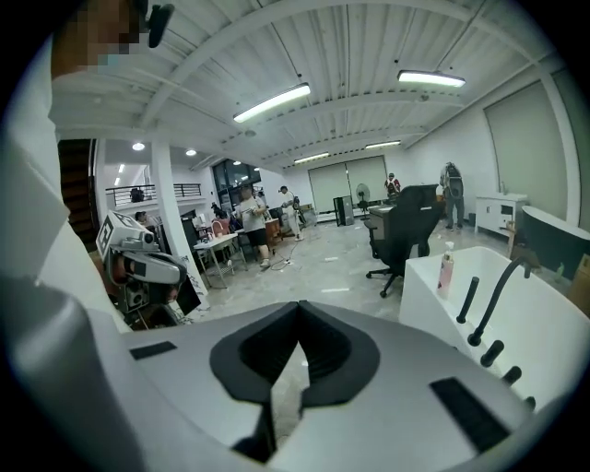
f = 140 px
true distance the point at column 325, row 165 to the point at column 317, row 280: 4.47 meters.
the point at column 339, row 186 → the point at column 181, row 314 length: 5.47 meters.
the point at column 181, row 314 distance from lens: 1.20 meters.
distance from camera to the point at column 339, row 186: 4.93 meters.
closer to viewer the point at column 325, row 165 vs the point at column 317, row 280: The point at column 317, row 280.
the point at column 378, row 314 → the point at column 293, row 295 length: 0.98 meters.
